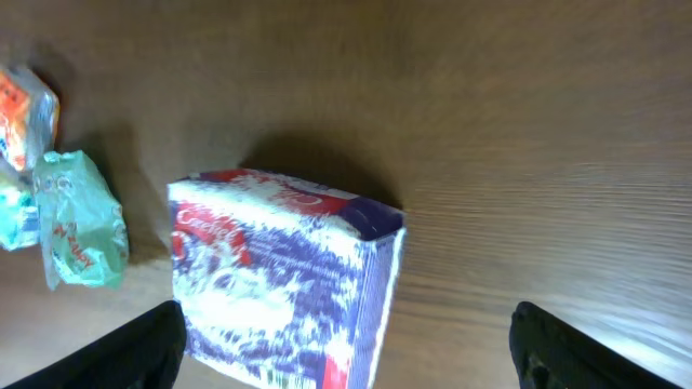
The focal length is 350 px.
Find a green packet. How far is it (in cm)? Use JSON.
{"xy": [80, 211], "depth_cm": 27.1}
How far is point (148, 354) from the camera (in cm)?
8.1
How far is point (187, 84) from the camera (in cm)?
23.9
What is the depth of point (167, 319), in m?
0.09
